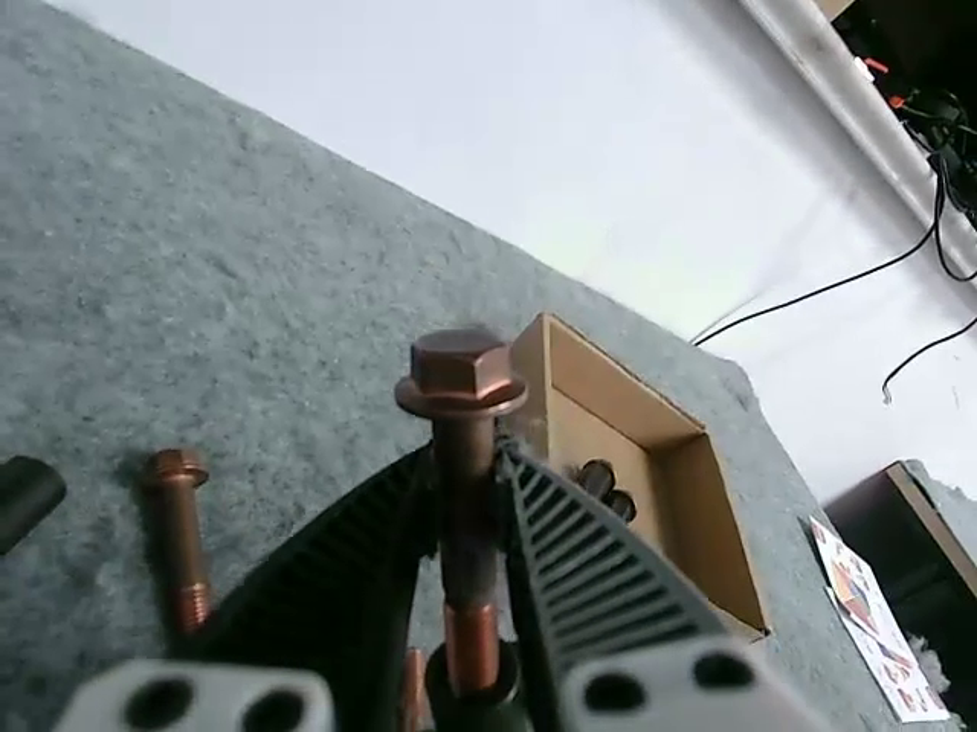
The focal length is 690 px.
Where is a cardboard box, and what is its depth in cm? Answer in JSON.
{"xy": [588, 410], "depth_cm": 44.8}
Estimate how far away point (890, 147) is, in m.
0.55
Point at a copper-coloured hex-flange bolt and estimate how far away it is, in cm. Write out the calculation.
Position in the image: (174, 471)
Edge pixels: (177, 449), (177, 624)
Size in the image = 624 - 449 = 175 px
Real size: about 5.1 cm
Depth = focal length * real size / size in the image = 690 * 5.1 / 175 = 20.1 cm
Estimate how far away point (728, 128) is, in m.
0.53
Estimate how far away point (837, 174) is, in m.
0.60
